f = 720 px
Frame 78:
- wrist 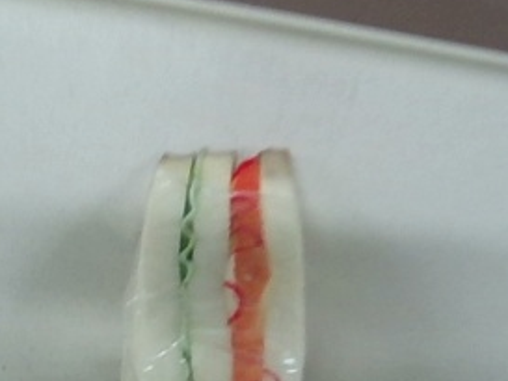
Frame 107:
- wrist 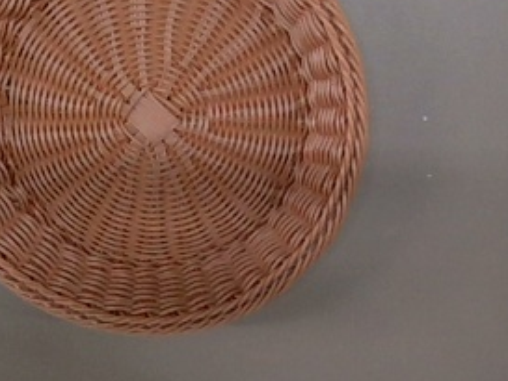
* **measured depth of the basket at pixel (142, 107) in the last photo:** 509 millimeters
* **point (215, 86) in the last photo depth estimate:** 507 millimeters
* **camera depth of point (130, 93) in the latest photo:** 507 millimeters
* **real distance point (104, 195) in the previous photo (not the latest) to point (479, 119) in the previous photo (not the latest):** 139 millimeters
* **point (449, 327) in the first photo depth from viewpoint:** 275 millimeters
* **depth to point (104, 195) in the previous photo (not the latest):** 254 millimeters
